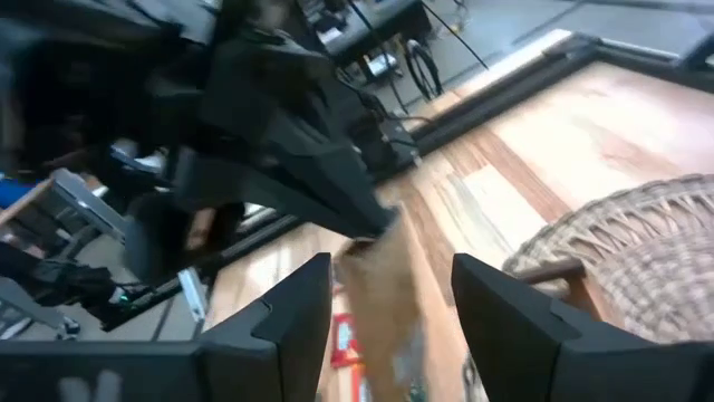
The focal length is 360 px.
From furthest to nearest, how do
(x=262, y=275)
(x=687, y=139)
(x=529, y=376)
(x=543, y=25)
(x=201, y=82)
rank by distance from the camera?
(x=543, y=25) > (x=262, y=275) > (x=687, y=139) > (x=201, y=82) > (x=529, y=376)

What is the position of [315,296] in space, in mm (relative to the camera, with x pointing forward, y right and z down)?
(81, -10, 21)

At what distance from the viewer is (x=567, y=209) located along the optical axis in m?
0.378

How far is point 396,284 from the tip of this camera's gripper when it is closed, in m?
0.026

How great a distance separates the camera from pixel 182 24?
132mm

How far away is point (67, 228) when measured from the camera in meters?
3.535

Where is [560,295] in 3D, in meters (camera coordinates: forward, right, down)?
(0.275, 0.155, 0.070)

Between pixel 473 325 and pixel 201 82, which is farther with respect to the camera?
pixel 201 82

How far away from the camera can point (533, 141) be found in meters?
0.484

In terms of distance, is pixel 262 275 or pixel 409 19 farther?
pixel 409 19

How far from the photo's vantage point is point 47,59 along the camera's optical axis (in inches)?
3.96

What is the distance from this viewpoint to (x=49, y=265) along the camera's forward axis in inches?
26.25

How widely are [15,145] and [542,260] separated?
0.373 metres

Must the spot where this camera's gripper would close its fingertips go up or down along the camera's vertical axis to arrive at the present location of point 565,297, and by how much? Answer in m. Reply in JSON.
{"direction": "down", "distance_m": 0.053}

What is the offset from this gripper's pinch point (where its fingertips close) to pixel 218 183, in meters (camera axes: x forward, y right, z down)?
(0.032, -0.065, -0.026)

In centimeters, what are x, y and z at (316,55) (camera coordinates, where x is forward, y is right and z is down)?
(14.5, -1.7, -5.9)

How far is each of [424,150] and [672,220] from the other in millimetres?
343

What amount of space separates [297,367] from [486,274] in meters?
0.050

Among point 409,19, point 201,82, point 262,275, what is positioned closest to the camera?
point 201,82

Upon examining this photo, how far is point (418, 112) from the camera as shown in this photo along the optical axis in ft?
2.265

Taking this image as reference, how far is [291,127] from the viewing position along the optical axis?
13.0 cm

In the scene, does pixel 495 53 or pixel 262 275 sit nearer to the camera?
pixel 262 275

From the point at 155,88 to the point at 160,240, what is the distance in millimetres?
74

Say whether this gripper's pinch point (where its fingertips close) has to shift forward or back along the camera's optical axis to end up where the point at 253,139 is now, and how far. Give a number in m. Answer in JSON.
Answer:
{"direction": "forward", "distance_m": 0.022}

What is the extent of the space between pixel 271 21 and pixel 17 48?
0.241 ft

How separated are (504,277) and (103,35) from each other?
137 millimetres

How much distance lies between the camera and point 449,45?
126.20 inches
